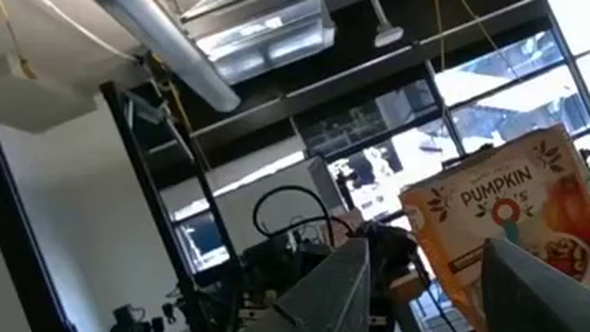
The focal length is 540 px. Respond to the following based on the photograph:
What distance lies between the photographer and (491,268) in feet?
0.315

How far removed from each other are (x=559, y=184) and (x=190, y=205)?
346.6 centimetres

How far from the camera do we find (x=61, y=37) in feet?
11.597

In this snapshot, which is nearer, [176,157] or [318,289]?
[318,289]

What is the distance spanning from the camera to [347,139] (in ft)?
15.686

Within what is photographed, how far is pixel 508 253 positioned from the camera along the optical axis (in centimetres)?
9.2

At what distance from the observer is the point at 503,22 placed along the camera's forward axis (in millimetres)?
4716

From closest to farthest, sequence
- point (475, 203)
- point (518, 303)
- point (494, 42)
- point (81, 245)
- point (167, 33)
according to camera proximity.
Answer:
1. point (518, 303)
2. point (475, 203)
3. point (167, 33)
4. point (81, 245)
5. point (494, 42)

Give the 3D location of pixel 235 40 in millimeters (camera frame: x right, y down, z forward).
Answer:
(-386, -854, 3816)

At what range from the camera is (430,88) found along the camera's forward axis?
476.1 centimetres

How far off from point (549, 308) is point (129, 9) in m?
2.814

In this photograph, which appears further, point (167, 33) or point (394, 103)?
point (394, 103)

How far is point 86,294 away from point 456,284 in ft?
10.881

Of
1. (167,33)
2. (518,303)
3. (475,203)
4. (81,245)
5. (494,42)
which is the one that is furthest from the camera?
(494,42)

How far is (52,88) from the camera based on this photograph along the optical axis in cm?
383.3

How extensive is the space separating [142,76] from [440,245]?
385.7 cm

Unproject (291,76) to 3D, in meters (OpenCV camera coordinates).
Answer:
(-0.010, -0.784, 4.842)

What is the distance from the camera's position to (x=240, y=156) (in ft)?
15.809

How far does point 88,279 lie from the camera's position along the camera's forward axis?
359.1 centimetres

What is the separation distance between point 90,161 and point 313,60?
2057 millimetres

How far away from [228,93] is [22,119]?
1.372 meters

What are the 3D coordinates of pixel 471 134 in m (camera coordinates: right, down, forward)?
(1.595, -0.286, 4.688)
